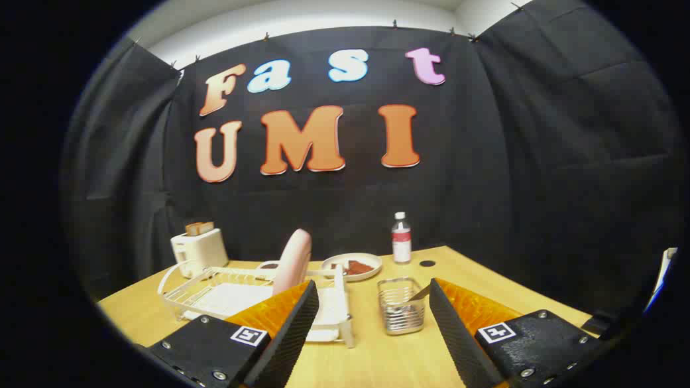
| dist pixel column 477, row 98 to pixel column 343, row 336 (centimeters) | 106.9 |
| depth at pixel column 498, row 282 (centimeters) | 39.6 |
| pixel column 439, row 270 or pixel column 477, row 98 nearer camera | pixel column 439, row 270 |
| farther from camera (pixel column 447, row 37 vs pixel column 343, row 336) | pixel column 447, row 37 |
| pixel column 518, row 201 camera depth (centimeters) | 69.0 |
| viewer distance to pixel column 341, row 231 (centimeters) | 84.4 |
| Euclidean pixel column 439, row 270–pixel column 447, row 37 (centimeters) | 130.4 |
